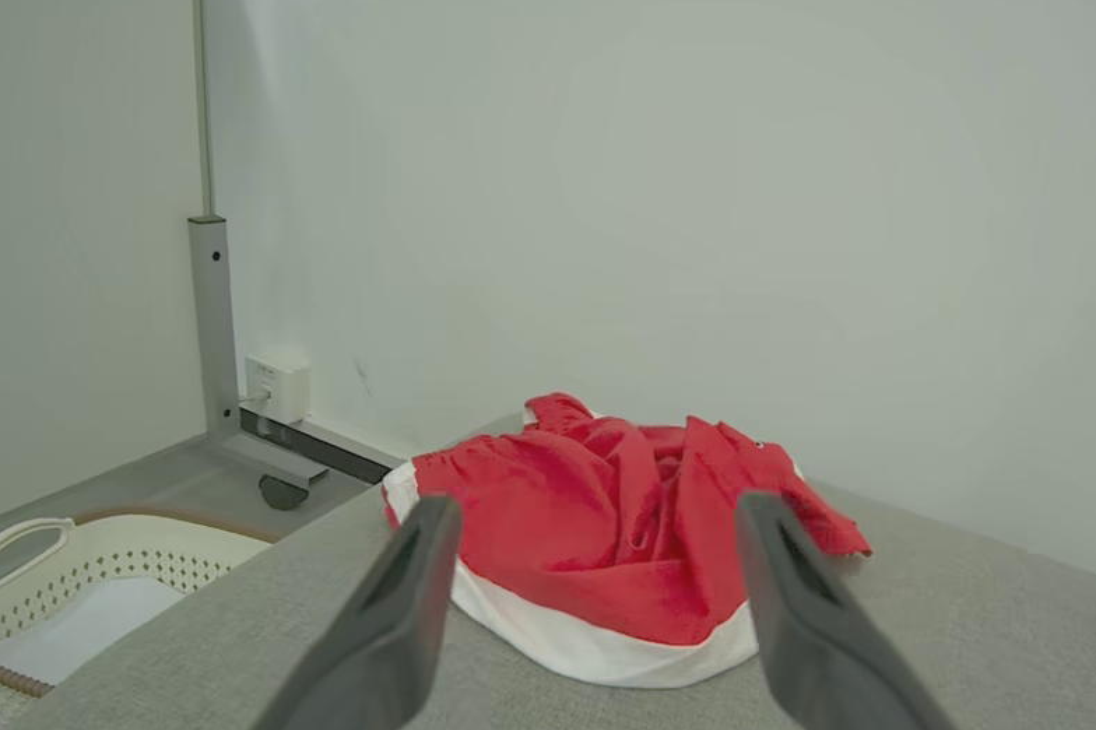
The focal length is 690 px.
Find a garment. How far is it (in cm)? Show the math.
Location: (596, 495)
Edge pixels: (493, 630), (729, 427)
Span in pixels = √((729 − 493)² + (630 − 427)²) = 311 px
Actual span ≈ 14.7 cm
Distance = focal length × actual span / span in pixels = 690 × 14.7 / 311 = 32.6 cm
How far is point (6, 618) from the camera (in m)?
0.591
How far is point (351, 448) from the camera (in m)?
1.029
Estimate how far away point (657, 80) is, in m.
0.696
